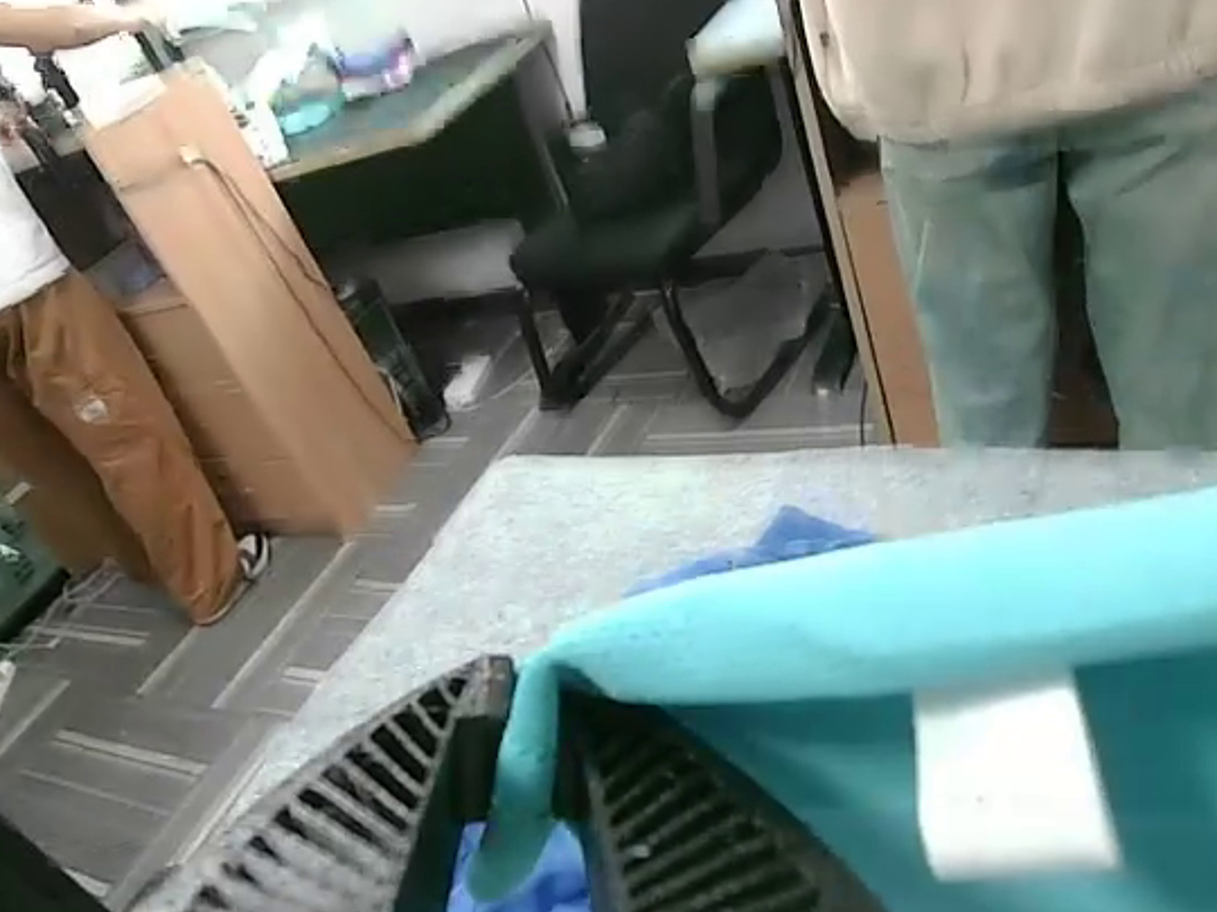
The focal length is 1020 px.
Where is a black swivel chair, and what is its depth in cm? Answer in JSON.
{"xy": [643, 248], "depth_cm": 194.3}
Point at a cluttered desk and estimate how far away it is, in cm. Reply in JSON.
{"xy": [420, 91], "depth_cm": 221.5}
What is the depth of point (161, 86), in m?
1.905
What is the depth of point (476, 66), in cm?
221.3
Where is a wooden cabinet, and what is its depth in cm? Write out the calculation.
Pixel: (249, 302)
Opposite edges: (128, 118), (358, 528)
Size in the image = √((358 − 128)² + (528 − 118)²) = 470 px
True size ≈ 94.8 cm
Distance from the camera = focal length × true size ÷ size in the image = 1020 × 94.8 ÷ 470 = 205.7 cm
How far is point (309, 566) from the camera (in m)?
2.295
